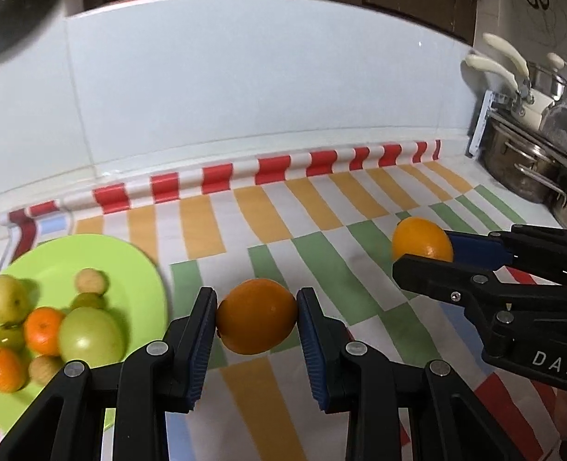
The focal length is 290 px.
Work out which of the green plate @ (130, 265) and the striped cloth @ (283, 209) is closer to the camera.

green plate

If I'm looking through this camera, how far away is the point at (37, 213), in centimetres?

25.6

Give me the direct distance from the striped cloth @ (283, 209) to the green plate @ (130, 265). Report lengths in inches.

7.2

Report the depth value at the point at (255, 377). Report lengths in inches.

7.3

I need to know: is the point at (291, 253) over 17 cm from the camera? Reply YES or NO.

YES

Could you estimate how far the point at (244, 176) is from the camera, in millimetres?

360

